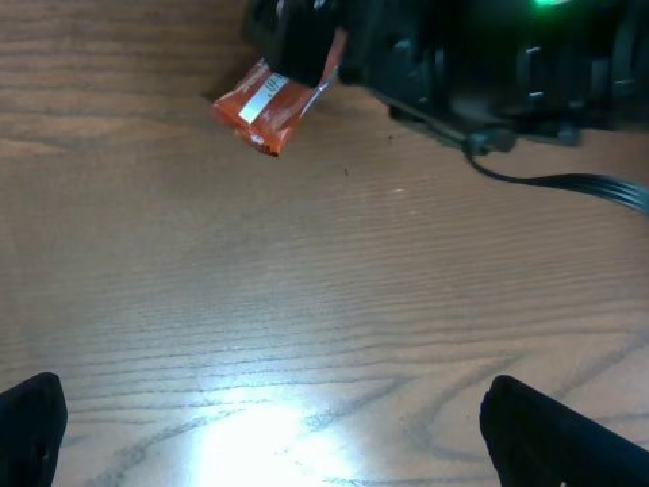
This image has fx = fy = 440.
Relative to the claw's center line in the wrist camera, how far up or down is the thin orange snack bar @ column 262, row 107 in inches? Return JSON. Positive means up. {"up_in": 1.2}
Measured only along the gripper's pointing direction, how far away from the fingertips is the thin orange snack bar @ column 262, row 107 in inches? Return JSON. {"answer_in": 7.8}
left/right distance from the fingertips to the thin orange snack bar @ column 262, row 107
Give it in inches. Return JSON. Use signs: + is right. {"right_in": -0.2}
